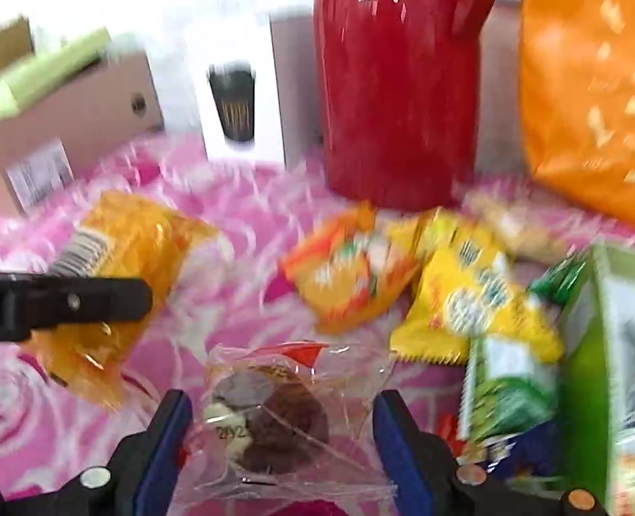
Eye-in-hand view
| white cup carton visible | Y. |
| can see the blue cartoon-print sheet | N. |
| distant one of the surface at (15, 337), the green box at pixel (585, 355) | green box at pixel (585, 355) |
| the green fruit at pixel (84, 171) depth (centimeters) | Not found. |
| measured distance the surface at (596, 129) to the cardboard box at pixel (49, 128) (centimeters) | 52.3 |
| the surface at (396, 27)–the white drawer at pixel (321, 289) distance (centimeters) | White drawer not visible. |
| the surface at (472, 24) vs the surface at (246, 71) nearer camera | surface at (472, 24) |
